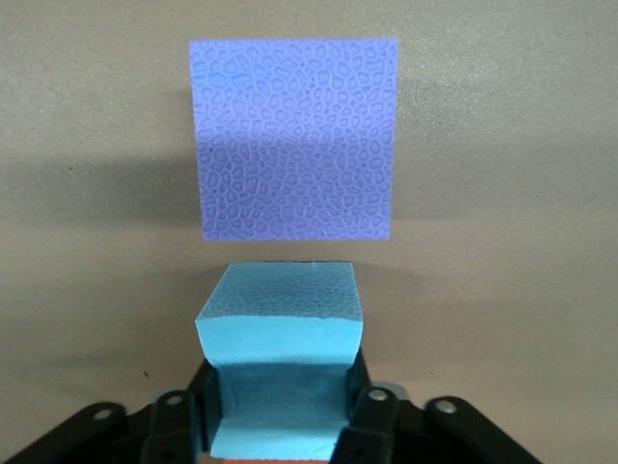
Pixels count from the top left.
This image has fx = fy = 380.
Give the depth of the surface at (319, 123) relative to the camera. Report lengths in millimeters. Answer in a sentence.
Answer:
The z-distance from the camera to the surface at (319, 123) is 112 mm.
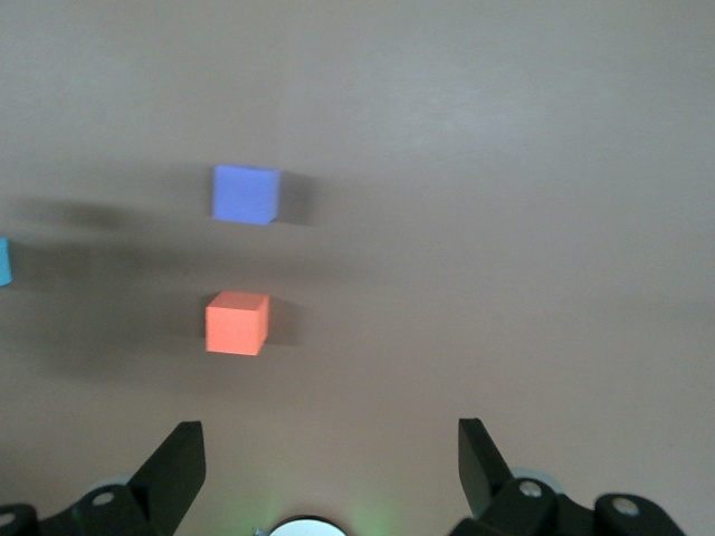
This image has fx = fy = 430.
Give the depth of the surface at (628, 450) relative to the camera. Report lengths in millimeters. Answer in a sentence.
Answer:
The z-distance from the camera to the surface at (628, 450) is 635 mm.
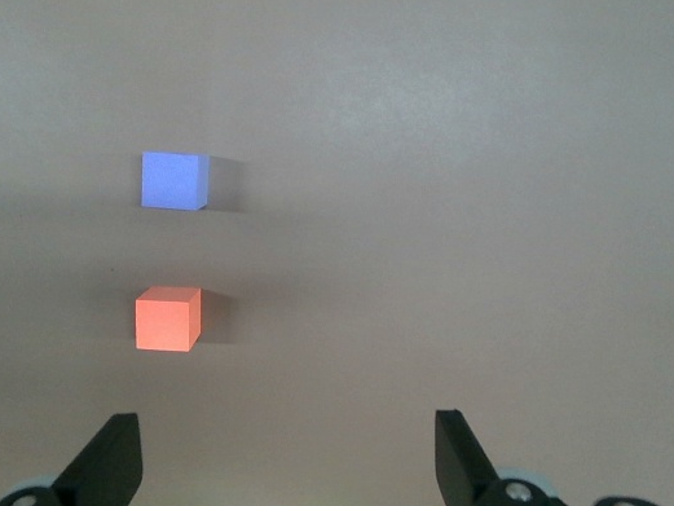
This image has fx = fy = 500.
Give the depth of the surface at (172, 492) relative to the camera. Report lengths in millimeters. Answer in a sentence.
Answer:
The z-distance from the camera to the surface at (172, 492) is 690 mm.
